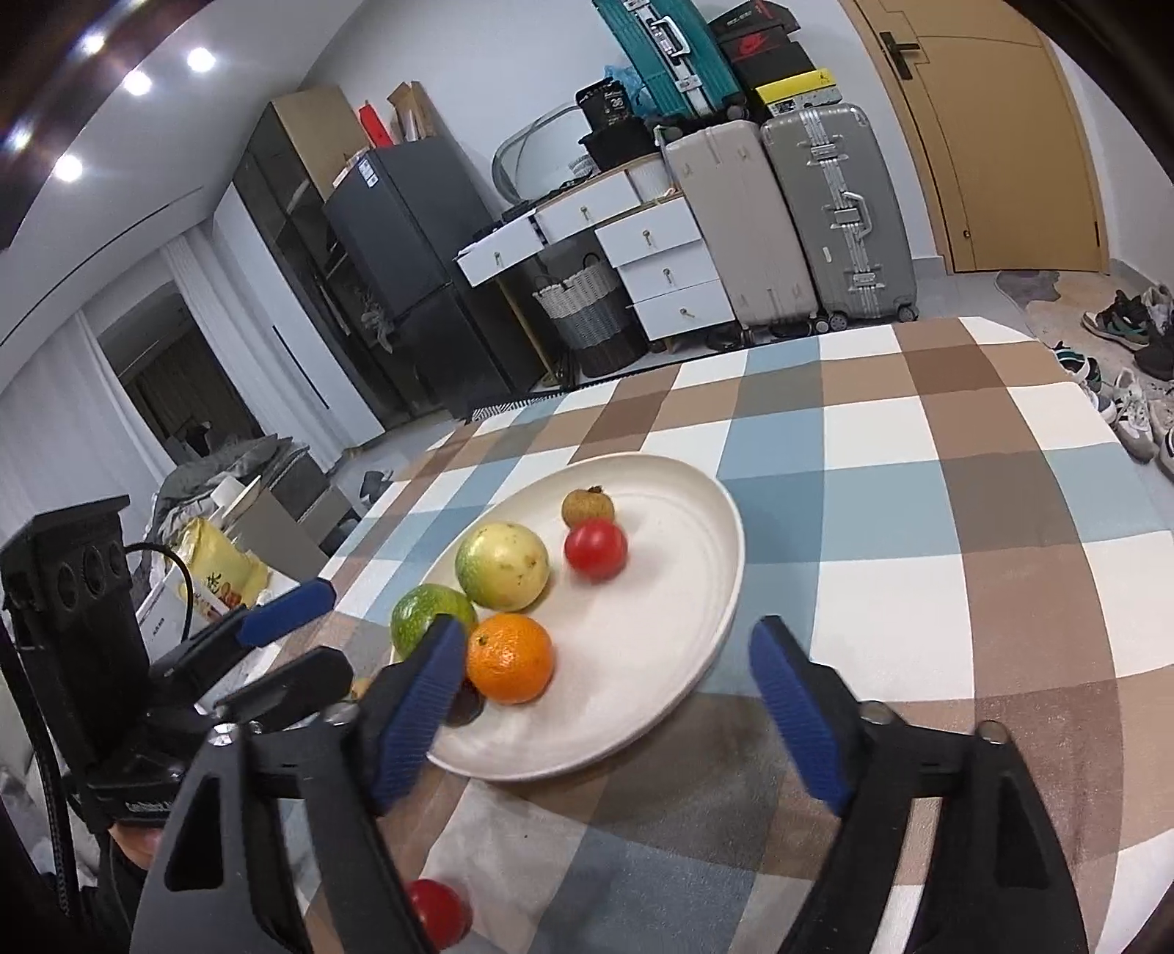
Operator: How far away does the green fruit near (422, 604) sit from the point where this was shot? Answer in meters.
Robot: Approx. 0.221 m
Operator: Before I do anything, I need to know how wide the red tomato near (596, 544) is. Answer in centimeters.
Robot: Approx. 3.2 cm
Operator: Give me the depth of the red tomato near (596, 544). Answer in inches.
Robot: Approx. 9.0 in
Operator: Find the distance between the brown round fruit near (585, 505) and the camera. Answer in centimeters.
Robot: Approx. 26.7 cm
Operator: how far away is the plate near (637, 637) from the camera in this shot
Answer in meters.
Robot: Approx. 0.210 m
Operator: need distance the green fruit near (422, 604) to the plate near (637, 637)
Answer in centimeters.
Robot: Approx. 11.4 cm
